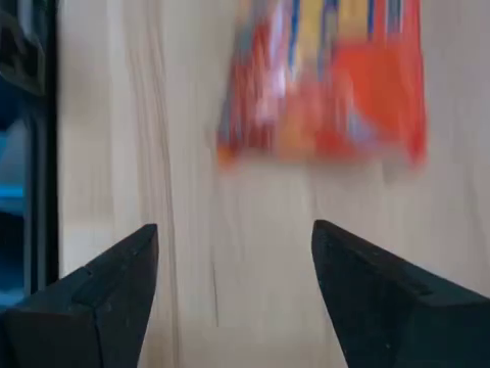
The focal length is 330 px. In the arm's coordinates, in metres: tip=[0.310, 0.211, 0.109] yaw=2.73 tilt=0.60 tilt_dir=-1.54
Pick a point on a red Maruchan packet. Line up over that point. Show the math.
Red Maruchan packet: pixel (307, 101)
Going straight down, the gripper lands at: (266, 242)
Error right in the picture ≈ 0.028 m
Error up in the picture ≈ 0.082 m
Picture right, in the arm's axes = (cos(yaw), sin(yaw)) = (cos(2.73), sin(2.73)) = (-0.916, 0.400)
Picture up, in the arm's axes = (-sin(yaw), cos(yaw)) = (-0.400, -0.916)
Move = error right × picture right + error up × picture up = 0.028 × (-0.916, 0.400) + 0.082 × (-0.400, -0.916) = (-0.058, -0.064) m
New position = tip + move = (0.310, 0.211) + (-0.058, -0.064) = (0.252, 0.147) m
Distance to move = √((-0.058)² + (-0.064)²) = 0.086 m
Lined up before moving (within 0.02 m)? 0.086 ≥ 0.02, so no
